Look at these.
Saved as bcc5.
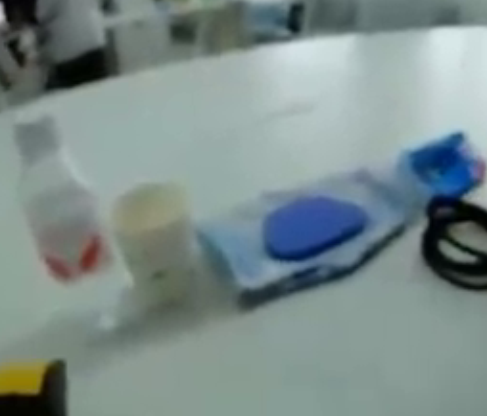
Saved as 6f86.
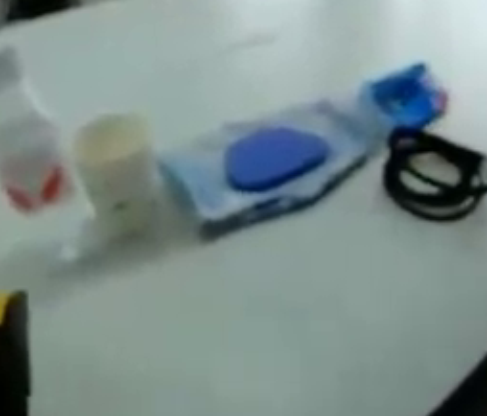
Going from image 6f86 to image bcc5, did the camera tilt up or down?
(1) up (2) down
1
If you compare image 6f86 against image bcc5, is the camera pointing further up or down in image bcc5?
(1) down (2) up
2
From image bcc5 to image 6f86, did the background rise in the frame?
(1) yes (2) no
1
